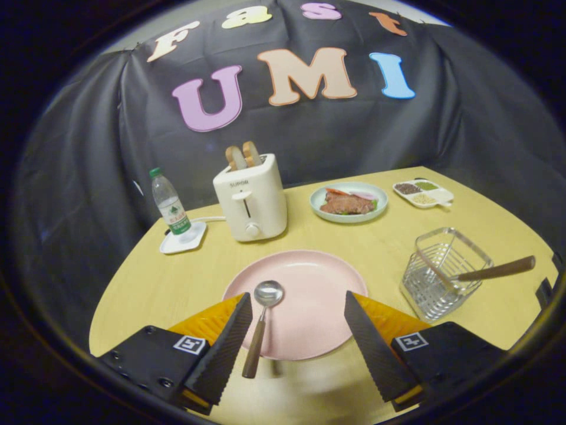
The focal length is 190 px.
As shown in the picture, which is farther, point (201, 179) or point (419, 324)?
point (201, 179)

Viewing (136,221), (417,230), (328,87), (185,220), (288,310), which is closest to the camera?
(288,310)

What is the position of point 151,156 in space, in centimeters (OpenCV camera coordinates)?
(-59.1, -29.1, 68.1)

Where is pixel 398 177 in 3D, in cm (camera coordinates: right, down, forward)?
(43.3, -15.6, 62.6)

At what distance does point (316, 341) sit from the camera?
0.600ft

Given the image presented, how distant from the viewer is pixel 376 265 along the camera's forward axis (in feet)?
0.948

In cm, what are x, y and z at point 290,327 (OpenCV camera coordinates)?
(0.6, 17.3, 21.3)

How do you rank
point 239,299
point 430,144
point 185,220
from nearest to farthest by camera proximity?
point 239,299 → point 185,220 → point 430,144

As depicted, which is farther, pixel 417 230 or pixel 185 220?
pixel 185 220

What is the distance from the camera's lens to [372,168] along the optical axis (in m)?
0.737

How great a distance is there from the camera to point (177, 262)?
0.407 metres

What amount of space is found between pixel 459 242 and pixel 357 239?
229mm

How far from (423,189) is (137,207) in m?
1.215

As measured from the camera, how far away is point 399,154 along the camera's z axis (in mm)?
690

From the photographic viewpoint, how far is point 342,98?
60.3 cm

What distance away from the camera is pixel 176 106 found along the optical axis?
1.932 feet

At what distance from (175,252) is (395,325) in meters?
0.503

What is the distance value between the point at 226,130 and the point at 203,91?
0.232 metres

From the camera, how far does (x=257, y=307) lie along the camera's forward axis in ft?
0.834

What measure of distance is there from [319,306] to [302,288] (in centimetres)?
4.6

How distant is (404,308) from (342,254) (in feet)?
0.538

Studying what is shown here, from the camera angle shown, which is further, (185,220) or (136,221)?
(136,221)

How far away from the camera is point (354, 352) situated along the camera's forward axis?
0.159 meters
